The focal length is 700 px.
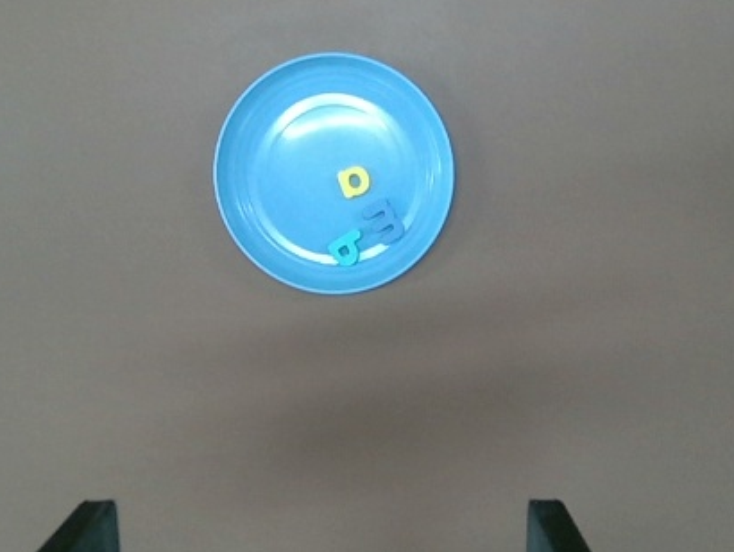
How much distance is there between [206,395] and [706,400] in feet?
1.466

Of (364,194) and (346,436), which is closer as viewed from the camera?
(364,194)

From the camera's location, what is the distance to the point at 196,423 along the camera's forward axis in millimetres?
632

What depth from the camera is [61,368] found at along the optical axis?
0.626 metres

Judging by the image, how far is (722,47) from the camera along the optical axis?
0.564 m

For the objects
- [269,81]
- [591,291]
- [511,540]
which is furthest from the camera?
[511,540]

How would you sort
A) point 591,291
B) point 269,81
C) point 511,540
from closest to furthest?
1. point 269,81
2. point 591,291
3. point 511,540

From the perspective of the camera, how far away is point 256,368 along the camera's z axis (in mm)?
622

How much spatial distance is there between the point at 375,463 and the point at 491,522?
12.1 centimetres

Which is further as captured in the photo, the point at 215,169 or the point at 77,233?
the point at 77,233

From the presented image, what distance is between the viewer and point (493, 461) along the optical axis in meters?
0.632

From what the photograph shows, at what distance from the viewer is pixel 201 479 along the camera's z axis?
64.2cm

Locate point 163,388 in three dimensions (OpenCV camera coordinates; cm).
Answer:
(-18.3, 10.0, 62.7)

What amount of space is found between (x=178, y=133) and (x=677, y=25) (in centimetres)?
42.6

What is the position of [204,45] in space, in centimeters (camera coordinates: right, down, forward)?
(-13.6, -19.2, 57.3)

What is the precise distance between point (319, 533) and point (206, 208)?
12.40 inches

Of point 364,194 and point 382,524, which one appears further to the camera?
point 382,524

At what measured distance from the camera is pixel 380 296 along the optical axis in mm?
608

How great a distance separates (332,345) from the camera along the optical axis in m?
0.617

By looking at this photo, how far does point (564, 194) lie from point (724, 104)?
15.1 centimetres

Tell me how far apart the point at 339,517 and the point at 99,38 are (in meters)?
0.471

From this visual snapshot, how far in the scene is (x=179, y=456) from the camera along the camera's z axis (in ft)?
2.095

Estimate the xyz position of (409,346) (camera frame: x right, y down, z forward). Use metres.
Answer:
(0.037, 0.062, 0.615)
